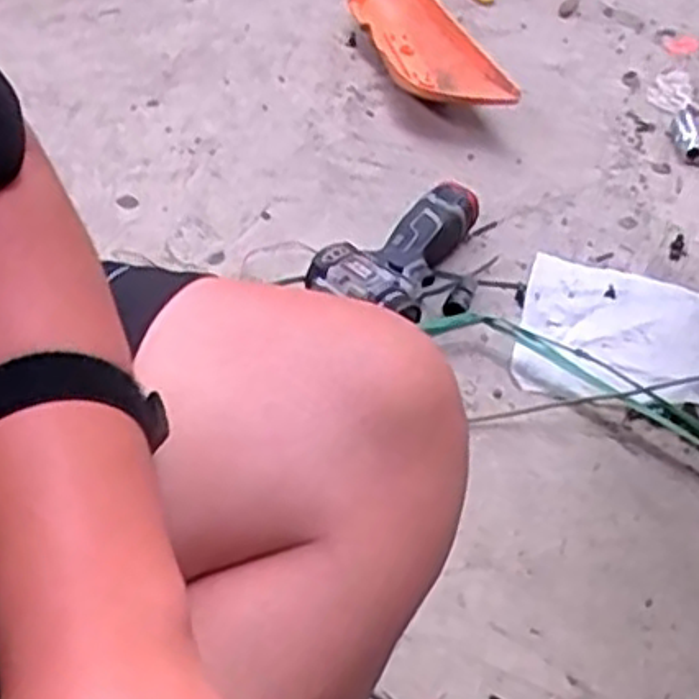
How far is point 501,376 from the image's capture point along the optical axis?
790 mm

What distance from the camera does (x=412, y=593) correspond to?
0.407 meters

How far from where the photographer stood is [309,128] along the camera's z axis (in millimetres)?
1014

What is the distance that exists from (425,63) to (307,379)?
75.1cm

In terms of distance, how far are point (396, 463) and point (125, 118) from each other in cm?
74.5

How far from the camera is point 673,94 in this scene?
103.9 centimetres

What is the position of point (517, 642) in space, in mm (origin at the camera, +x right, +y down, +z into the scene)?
(115, 200, 635)

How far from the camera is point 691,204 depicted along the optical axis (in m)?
0.924

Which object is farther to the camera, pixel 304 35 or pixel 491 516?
pixel 304 35

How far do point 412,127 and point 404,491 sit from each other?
695 mm

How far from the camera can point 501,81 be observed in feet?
3.183

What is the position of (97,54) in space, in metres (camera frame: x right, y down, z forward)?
(-0.292, -0.342, 1.088)

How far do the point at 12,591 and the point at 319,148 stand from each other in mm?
767

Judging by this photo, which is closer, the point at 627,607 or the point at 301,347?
the point at 301,347

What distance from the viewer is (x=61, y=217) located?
1.256ft

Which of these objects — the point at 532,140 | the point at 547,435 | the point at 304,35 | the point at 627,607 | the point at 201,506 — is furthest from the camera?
the point at 304,35

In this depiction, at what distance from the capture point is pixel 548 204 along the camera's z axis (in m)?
0.931

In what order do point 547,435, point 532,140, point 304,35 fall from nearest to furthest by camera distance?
point 547,435, point 532,140, point 304,35

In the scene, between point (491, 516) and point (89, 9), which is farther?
point (89, 9)

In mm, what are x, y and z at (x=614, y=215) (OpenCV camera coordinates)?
(265, -134, 926)

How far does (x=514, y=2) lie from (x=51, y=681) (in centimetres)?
102.8

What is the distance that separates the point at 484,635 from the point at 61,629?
415mm

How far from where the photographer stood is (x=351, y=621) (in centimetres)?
39.2
